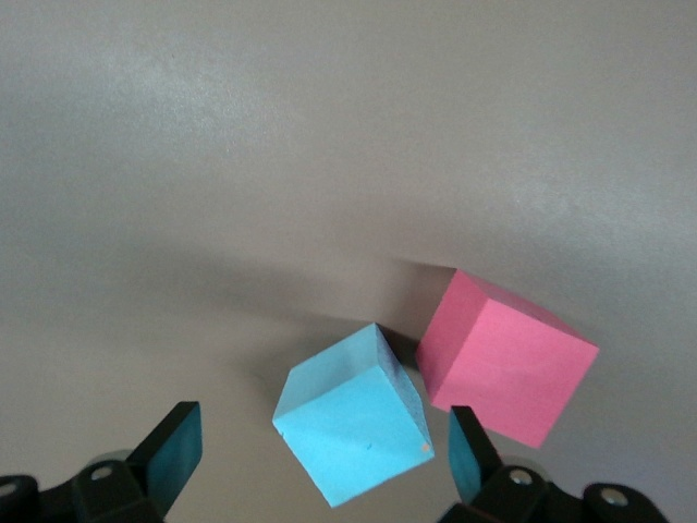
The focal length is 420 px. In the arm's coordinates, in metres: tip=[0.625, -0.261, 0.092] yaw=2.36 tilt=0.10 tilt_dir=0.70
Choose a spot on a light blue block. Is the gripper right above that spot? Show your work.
Light blue block: pixel (351, 414)
Spot straight below the gripper: (333, 360)
Offset right in the picture ≈ 0.009 m
Offset up in the picture ≈ -0.018 m
Picture right, in the arm's axes = (cos(yaw), sin(yaw)) = (cos(2.36), sin(2.36)) = (-0.710, 0.704)
Picture up, in the arm's axes = (-sin(yaw), cos(yaw)) = (-0.704, -0.710)
Move = offset right × picture right + offset up × picture up = 0.009 × (-0.710, 0.704) + (-0.018) × (-0.704, -0.710) = (0.006, 0.019) m
New position = tip + move = (0.625, -0.261) + (0.006, 0.019) = (0.631, -0.242) m
Distance to move = √(0.006² + 0.019²) = 0.01992 m
Lined up (within 0.02 m)? 0.01992 < 0.02, so yes
